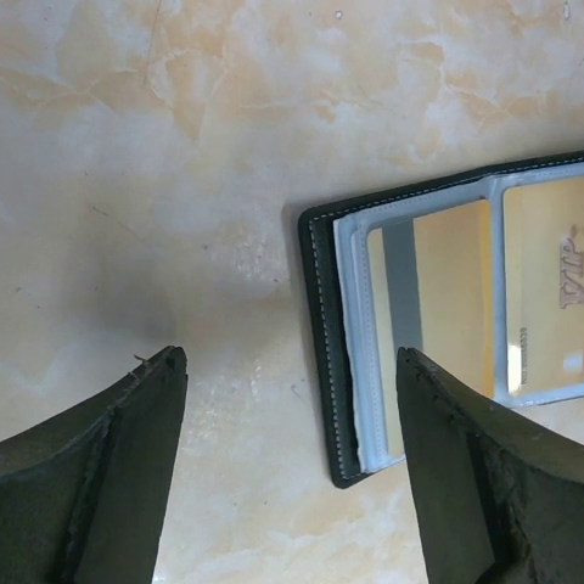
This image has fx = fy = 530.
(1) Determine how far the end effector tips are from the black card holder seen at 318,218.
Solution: Approximately 1.8 inches
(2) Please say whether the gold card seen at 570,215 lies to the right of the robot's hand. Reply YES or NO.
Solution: YES
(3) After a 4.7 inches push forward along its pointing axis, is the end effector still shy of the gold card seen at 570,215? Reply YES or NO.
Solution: NO
